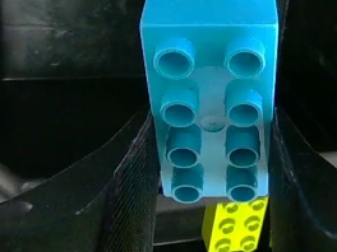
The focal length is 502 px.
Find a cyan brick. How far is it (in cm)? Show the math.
Pixel: (209, 90)
Edge pixels: (148, 94), (273, 94)
Size in pixels = 273 − 148 = 125 px
Actual size ≈ 3.2 cm
Distance = focal length × actual size ÷ size in pixels = 502 × 3.2 ÷ 125 = 12.9 cm
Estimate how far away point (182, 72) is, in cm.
11.8
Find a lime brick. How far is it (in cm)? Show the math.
Pixel: (238, 226)
Edge pixels: (202, 230), (262, 224)
Size in pixels = √((262 − 202)² + (230 − 224)²) = 60 px
Actual size ≈ 3.5 cm
Distance = focal length × actual size ÷ size in pixels = 502 × 3.5 ÷ 60 = 29.3 cm
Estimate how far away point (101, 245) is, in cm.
7.8
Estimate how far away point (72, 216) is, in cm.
6.9
